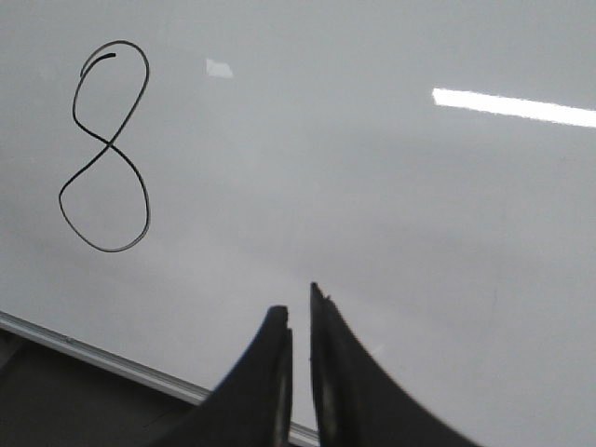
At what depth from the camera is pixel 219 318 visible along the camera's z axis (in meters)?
0.368

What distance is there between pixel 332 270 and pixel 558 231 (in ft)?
0.467

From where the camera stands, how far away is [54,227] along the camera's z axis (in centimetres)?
42.0

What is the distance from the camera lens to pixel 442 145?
0.290 m

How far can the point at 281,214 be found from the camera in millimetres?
334

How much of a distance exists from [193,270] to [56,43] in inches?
8.87

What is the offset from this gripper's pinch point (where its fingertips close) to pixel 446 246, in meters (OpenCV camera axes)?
(0.093, -0.011, 0.177)

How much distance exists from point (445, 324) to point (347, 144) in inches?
5.32

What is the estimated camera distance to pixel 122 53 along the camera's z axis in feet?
1.208

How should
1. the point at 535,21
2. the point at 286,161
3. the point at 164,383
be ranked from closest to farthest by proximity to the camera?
the point at 535,21 → the point at 286,161 → the point at 164,383

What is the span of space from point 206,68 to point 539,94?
8.97 inches

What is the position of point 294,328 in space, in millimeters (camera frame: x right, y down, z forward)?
(-5, 85, 339)

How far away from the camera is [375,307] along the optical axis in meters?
0.314

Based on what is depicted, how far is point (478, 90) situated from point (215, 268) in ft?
0.744

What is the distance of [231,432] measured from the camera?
6.6cm

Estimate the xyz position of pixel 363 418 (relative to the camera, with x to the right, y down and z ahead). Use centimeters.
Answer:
(1.0, 3.2, 7.2)

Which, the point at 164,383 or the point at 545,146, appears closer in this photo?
the point at 545,146

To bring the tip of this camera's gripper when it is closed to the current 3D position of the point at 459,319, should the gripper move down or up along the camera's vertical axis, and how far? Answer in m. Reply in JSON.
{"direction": "down", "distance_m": 0.037}

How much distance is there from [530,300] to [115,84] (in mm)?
345

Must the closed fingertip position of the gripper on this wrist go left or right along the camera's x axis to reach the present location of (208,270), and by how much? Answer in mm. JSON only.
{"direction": "left", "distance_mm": 75}

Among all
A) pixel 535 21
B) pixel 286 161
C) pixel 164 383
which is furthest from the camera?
pixel 164 383

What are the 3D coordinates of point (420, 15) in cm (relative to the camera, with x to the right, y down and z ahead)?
(7.5, -12.4, 28.8)

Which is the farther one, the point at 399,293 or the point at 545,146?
the point at 399,293

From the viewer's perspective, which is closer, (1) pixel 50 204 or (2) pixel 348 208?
(2) pixel 348 208

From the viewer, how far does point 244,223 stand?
346 millimetres

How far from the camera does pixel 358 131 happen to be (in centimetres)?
30.8

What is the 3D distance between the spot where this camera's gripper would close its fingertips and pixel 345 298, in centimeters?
20.9
